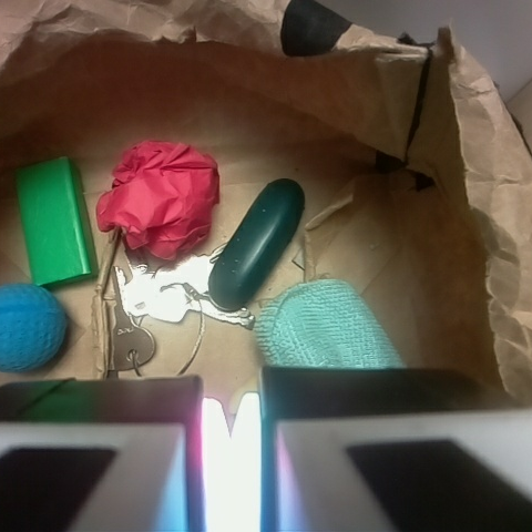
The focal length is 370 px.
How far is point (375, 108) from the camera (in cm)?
12.0
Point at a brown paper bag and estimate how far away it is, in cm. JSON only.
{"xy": [500, 278], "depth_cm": 8.6}
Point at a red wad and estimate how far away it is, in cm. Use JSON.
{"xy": [162, 198], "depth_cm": 15.6}
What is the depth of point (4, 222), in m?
0.196
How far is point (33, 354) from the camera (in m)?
0.156
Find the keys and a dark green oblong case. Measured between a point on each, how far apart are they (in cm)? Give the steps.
Keys: at (170, 300), depth ≈ 19.0 cm
Dark green oblong case: at (256, 245), depth ≈ 17.4 cm
Offset across the image ≈ 5.1 cm
Depth offset = 19.0 − 17.4 = 1.6 cm
Straight-line distance = √(offset across the image² + depth offset²) = √(5.1² + 1.6²) = 5.3 cm
